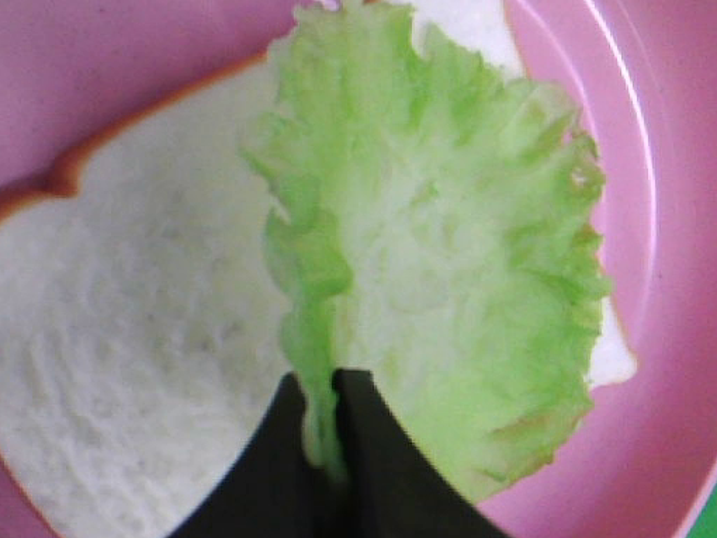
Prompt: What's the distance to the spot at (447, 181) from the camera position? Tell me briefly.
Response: Somewhere near 13.6 cm.

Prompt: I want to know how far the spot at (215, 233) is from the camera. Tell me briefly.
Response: Maybe 12.6 cm.

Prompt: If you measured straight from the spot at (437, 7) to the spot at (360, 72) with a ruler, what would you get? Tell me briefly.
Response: Straight line: 2.9 cm.

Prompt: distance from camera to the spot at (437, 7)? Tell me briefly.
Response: Roughly 14.1 cm from the viewpoint.

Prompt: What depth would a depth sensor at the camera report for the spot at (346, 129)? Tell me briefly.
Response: Roughly 12.4 cm.

